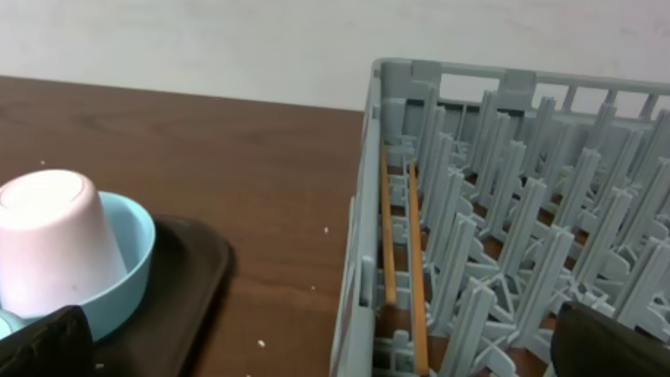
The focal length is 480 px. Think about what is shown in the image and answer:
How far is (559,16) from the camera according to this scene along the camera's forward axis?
536mm

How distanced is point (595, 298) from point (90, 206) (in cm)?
33.5

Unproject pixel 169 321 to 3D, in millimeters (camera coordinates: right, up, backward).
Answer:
(-105, -85, -299)

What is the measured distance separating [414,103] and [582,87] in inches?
6.54

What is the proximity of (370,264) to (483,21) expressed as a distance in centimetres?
42.8

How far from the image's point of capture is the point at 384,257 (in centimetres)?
34.3

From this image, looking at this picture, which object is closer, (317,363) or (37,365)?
(37,365)

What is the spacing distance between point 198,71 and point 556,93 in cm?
42.7

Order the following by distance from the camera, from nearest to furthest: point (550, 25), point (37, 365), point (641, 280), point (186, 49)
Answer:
point (37, 365)
point (641, 280)
point (550, 25)
point (186, 49)

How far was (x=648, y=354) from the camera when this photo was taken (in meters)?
0.075

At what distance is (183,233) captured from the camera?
37.1 centimetres

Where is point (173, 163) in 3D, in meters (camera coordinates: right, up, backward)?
(-0.163, 0.025, -0.471)

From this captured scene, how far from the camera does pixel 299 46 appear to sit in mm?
579

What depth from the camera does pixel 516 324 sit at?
30.6 cm

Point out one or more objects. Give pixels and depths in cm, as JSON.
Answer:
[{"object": "white cup", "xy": [52, 239], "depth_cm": 24.3}, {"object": "rack", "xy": [550, 247], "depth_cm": 27.7}]

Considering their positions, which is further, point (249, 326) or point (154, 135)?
point (154, 135)

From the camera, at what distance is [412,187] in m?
0.434

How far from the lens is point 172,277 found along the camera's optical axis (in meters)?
0.331
